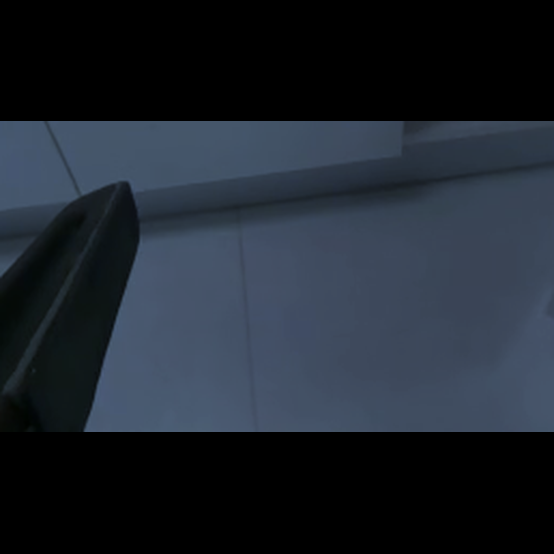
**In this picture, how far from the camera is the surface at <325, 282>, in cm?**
89.0 cm or so.

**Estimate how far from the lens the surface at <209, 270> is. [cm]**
91.7 cm or so.

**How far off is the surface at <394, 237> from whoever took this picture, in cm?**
Somewhere near 92.2 cm.

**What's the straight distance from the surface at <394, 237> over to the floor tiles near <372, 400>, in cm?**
Somewhere around 23.5 cm.

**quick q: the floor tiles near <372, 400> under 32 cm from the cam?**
Nope

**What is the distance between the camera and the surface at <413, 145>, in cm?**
It's about 86.7 cm away.

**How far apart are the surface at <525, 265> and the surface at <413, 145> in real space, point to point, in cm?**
21.2 cm or so.

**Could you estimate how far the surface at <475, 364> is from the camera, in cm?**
Roughly 80.8 cm from the viewpoint.

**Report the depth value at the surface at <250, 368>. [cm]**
83.0 cm or so.

